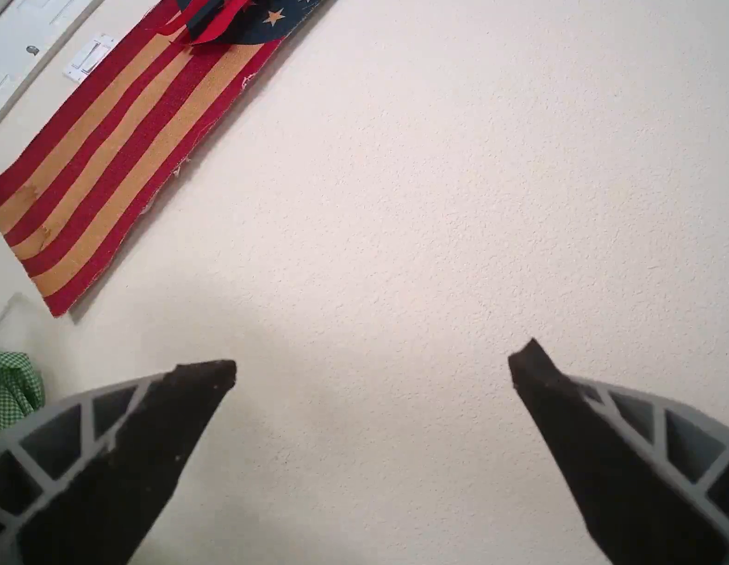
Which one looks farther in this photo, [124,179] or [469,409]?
[124,179]

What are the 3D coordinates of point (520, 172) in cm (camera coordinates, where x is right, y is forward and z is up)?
(16.5, 46.1, 11.5)

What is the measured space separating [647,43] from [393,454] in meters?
0.530

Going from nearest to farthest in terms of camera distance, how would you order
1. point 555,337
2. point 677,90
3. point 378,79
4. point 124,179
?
1. point 555,337
2. point 677,90
3. point 378,79
4. point 124,179

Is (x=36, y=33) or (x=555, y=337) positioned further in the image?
(x=36, y=33)

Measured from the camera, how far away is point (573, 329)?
399 mm

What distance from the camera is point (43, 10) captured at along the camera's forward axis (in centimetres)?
114.4

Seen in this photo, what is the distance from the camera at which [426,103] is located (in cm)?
52.2

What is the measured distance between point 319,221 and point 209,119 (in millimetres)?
243

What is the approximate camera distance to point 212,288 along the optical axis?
0.529 metres

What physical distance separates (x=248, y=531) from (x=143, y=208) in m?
0.414

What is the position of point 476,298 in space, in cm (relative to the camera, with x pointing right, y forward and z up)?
(10.9, 43.5, -1.6)

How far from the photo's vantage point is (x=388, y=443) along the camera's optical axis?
1.373ft

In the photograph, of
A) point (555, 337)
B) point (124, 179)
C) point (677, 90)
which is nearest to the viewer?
point (555, 337)

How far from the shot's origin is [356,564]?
39.4 cm

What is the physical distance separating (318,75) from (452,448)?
1.603 ft

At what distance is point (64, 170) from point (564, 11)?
774mm

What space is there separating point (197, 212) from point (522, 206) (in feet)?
1.306

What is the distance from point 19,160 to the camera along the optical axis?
0.692m

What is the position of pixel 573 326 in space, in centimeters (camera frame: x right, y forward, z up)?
(18.9, 40.0, -4.1)

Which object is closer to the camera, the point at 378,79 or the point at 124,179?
the point at 378,79

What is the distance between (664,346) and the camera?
371mm

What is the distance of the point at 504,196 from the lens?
458mm
